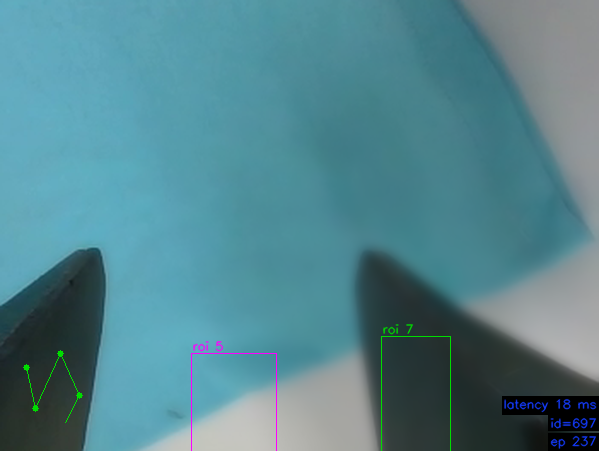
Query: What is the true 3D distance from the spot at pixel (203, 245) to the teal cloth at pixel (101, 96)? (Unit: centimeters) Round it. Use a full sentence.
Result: The distance from the spot at pixel (203, 245) to the teal cloth at pixel (101, 96) is 8cm.
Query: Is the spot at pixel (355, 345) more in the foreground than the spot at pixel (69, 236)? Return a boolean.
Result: True
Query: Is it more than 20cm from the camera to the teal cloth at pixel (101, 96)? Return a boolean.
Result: True
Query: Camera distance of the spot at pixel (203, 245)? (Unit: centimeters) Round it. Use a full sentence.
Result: The spot at pixel (203, 245) appears at a camera distance of 26cm.
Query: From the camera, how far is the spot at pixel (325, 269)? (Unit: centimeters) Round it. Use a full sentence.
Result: The distance from the camera to the spot at pixel (325, 269) is 23cm.
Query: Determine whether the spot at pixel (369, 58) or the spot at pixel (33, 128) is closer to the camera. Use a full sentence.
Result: Between the spot at pixel (369, 58) and the spot at pixel (33, 128), the one more in the foreground is the spot at pixel (369, 58).
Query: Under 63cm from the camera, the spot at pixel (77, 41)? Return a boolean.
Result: True
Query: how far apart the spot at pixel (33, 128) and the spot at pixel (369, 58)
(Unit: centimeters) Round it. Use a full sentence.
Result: The 3D distance between the spot at pixel (33, 128) and the spot at pixel (369, 58) comes to 16cm.
